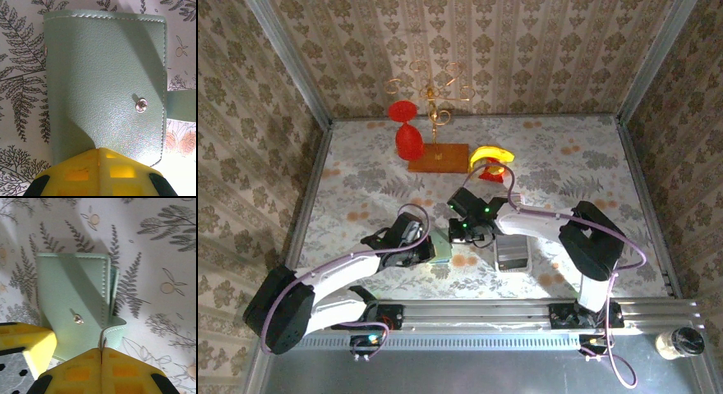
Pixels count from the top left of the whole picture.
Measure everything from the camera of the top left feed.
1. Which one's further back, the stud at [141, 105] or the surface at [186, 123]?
The surface at [186, 123].
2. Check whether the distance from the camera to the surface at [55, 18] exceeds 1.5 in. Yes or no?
Yes.
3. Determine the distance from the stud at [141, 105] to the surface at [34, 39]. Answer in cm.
Roughly 7.0 cm.
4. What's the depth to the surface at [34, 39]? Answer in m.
Roughly 0.080 m.
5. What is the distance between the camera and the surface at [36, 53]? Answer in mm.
Roughly 82 mm.
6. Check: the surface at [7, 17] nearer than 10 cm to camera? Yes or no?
Yes.
